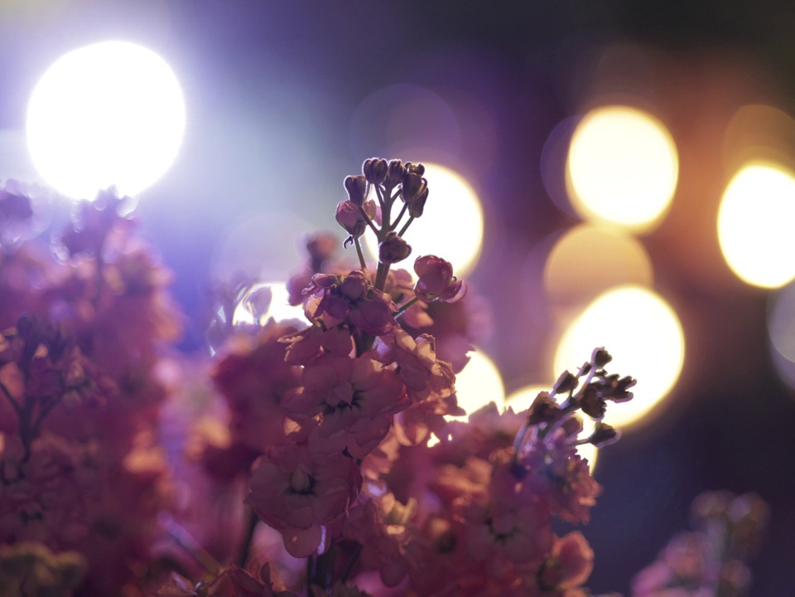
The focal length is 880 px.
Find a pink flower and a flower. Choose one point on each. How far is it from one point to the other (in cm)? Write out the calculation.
Pink flower: pixel (346, 404), depth ≈ 21.5 cm
Flower: pixel (303, 495), depth ≈ 21.9 cm
Gap across the image ≈ 2.6 cm
Depth gap = 21.9 - 21.5 = 0.4 cm
Total distance = sqrt(gap across the image^2 + depth gap^2) = sqrt(2.6^2 + 0.4^2) = 2.6 cm
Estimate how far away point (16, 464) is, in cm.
24.8
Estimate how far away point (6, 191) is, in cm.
29.3
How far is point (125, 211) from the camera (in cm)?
30.0
